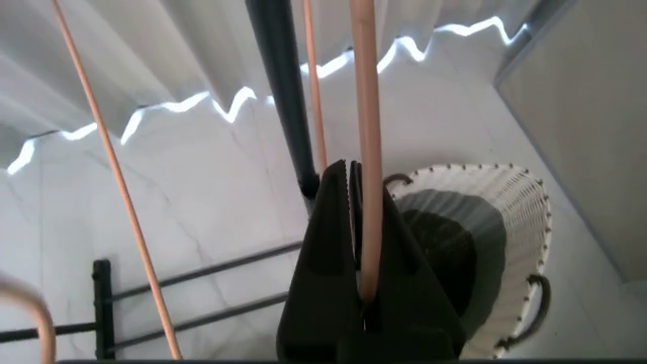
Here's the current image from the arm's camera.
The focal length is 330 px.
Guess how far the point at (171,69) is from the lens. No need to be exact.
1078 mm
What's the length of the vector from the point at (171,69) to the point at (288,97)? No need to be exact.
1044 mm
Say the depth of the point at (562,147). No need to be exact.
1077 mm
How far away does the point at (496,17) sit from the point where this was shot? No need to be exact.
1318 mm
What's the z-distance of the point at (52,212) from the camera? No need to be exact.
1137 mm
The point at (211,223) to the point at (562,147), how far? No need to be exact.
1208 mm
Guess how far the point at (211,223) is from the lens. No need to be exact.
1113 mm
